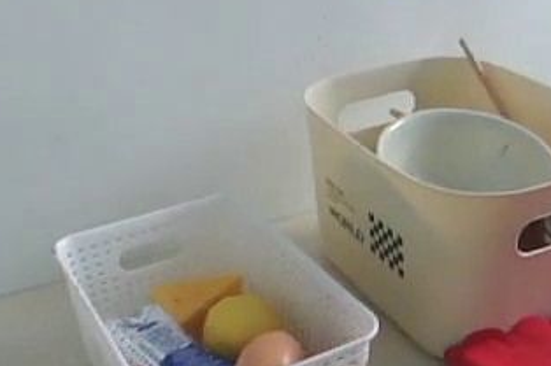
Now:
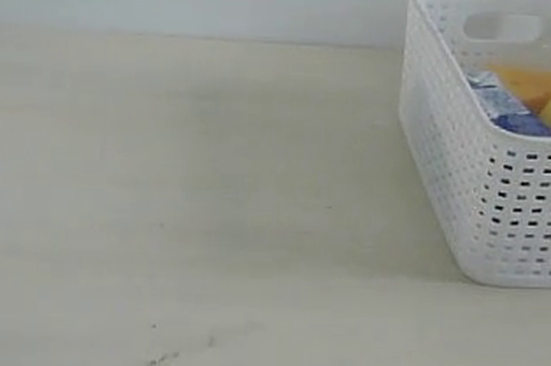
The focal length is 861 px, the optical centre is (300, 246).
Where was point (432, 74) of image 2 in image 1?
[98, 337]
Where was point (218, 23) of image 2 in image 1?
out of view
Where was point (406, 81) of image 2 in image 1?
[83, 331]
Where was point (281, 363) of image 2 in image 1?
out of view
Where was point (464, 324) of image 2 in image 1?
out of view
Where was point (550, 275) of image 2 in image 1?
out of view
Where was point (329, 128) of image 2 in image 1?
out of view
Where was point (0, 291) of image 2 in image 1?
out of view
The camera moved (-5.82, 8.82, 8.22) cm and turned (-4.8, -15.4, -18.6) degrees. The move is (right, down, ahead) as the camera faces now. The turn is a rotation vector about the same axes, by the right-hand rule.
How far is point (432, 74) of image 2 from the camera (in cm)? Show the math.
Match in image 1: (98, 337)
Lens distortion: small
With the camera's turn undone = (98, 337) rotated by (4.8, 15.4, 18.6) degrees = (323, 234)
Disparity in y = 234 - 74 = 160 px
Pixels from centre = 234 - 246 = -12 px
Depth = (focal length * move down - pixels from centre * move ahead) / disparity = (861 * 8.82 - (-12) * 8.22) / 160 = (7594.02 - (-98.64)) / 160 = 7692.66 / 160 = 48.1 cm
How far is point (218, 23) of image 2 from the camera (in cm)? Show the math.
Match in image 1: out of view, so can't triangulate
Depth ~ 65.3 cm
